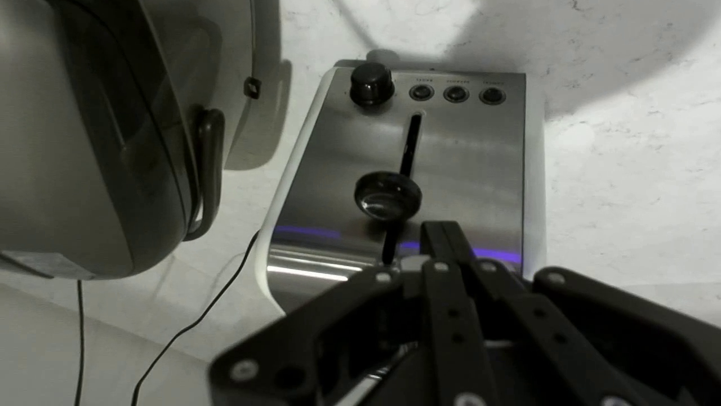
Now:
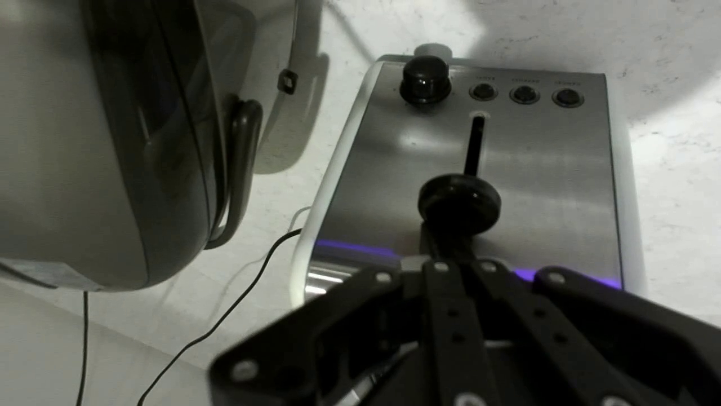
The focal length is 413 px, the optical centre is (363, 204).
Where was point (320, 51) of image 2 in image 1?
[282, 58]
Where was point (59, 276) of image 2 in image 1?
[55, 266]
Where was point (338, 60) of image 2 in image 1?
[300, 65]
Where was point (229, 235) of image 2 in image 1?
[206, 228]
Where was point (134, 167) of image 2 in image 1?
[113, 171]
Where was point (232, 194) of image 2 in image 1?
[204, 191]
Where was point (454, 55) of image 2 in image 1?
[400, 59]
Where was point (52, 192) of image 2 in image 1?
[46, 194]
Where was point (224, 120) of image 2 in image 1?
[190, 127]
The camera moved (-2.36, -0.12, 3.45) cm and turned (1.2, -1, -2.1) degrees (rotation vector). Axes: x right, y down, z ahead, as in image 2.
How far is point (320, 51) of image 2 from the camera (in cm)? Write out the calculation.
In image 1: (282, 58)
Lens distortion: small
Without the rotation = (282, 58) rotated by (-1.2, 1, 2.1) degrees = (295, 65)
Disparity in x = 295 - 320 = -25 px
Pixels from centre = 295 - 363 = -68 px
Depth = (focal length · move right - pixels from centre · move ahead) / disparity = (413 · (-2.36) - (-68) · 3.45) / (-25) = (-974.68 - (-234.6)) / (-25) = -740.08 / (-25) = 29.6 cm
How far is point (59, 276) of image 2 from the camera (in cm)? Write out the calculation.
In image 1: (55, 266)
Lens distortion: small
Without the rotation = (55, 266) rotated by (-1.2, 1, 2.1) degrees = (63, 263)
Disparity in y = 263 - 276 = -13 px
Pixels from centre = 263 - 204 = 59 px
Depth = (focal length · move down - pixels from centre · move ahead) / disparity = (413 · (-0.12) - 59 · 3.45) / (-13) = (-49.56 - 203.55) / (-13) = -253.11 / (-13) = 19.5 cm
